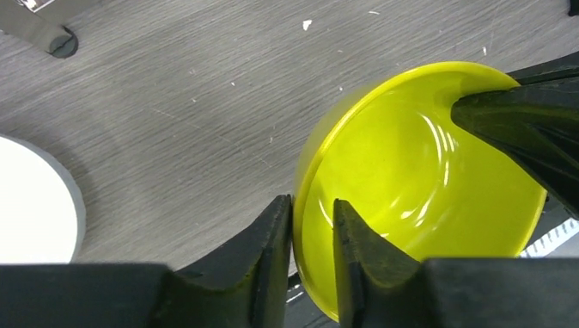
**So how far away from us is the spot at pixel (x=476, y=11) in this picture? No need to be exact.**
I'd say 0.35 meters.

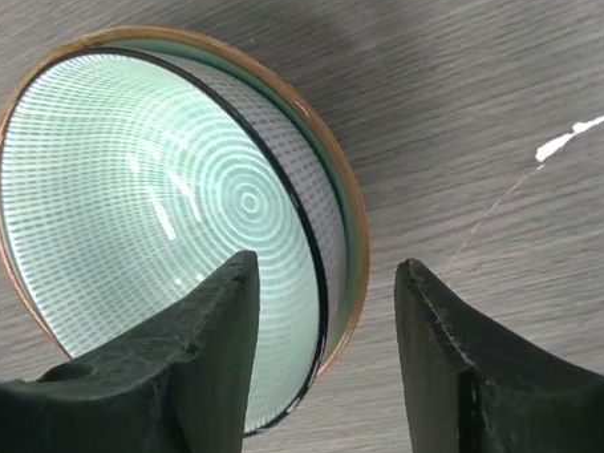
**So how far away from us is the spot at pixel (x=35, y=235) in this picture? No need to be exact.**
I'd say 0.18 meters.

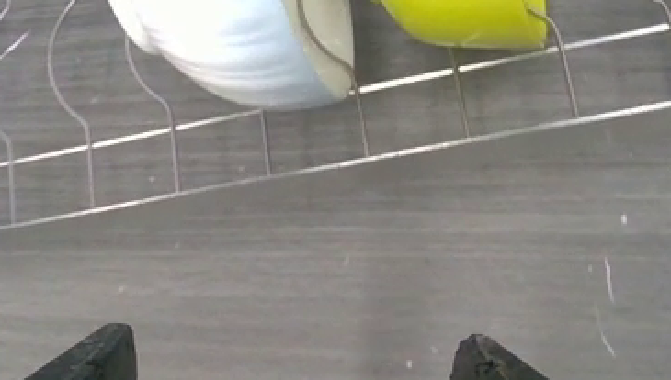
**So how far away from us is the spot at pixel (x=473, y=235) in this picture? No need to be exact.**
I'd say 0.33 meters.

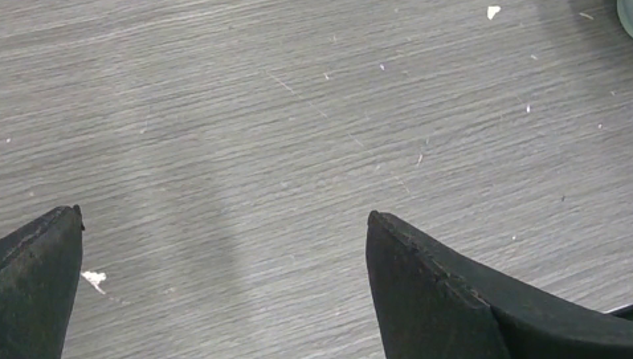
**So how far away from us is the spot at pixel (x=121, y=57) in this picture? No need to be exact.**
I'd say 0.29 meters.

